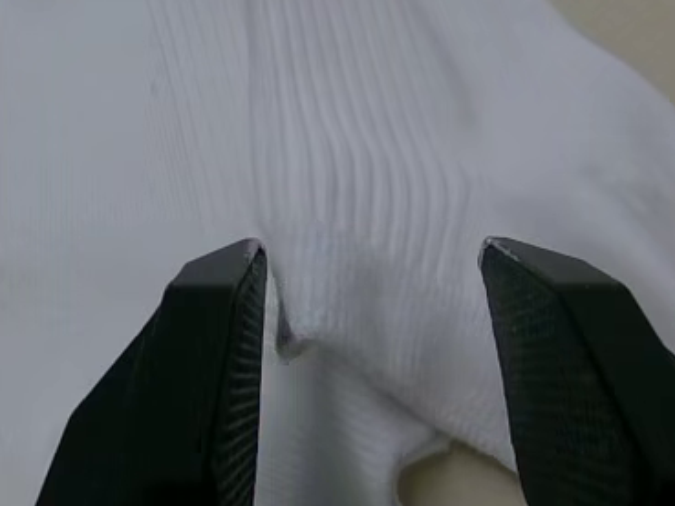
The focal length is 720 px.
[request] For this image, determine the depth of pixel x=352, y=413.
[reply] Depth: 10.4 centimetres.
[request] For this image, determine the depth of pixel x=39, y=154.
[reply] Depth: 14.9 centimetres.
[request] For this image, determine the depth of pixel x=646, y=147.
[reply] Depth: 12.7 centimetres.
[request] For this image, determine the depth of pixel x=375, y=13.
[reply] Depth: 12.9 centimetres.
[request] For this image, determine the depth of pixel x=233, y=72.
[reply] Depth: 15.5 centimetres.
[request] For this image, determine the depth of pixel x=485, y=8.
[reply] Depth: 14.5 centimetres.
